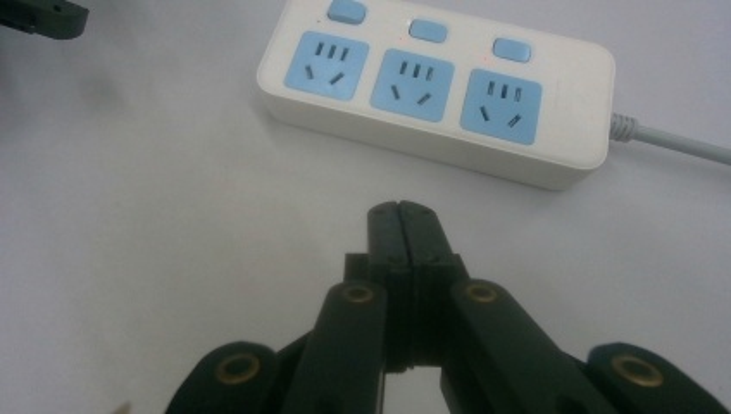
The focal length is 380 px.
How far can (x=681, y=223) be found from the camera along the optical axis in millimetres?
189

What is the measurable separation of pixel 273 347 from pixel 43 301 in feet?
0.36

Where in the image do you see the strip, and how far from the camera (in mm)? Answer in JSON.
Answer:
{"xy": [431, 85], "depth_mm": 177}

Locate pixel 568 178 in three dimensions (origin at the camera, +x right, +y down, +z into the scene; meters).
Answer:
(0.096, -0.013, 0.176)

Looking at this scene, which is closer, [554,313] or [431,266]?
[431,266]

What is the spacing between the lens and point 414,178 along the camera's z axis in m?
0.20

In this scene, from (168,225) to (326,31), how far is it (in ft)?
0.41

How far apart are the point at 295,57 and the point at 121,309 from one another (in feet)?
0.47

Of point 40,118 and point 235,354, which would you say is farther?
point 40,118

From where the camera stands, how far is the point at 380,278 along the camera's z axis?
0.08 metres

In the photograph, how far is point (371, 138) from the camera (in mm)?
191

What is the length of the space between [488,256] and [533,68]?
0.307ft

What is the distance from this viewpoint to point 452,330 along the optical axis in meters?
0.07

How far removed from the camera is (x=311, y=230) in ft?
0.61

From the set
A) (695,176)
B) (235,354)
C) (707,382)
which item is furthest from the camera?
(695,176)

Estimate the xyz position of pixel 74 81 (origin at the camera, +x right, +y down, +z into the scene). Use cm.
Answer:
(-16.4, -7.0, 21.0)

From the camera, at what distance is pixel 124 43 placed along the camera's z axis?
0.22 meters

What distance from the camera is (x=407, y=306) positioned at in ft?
0.26
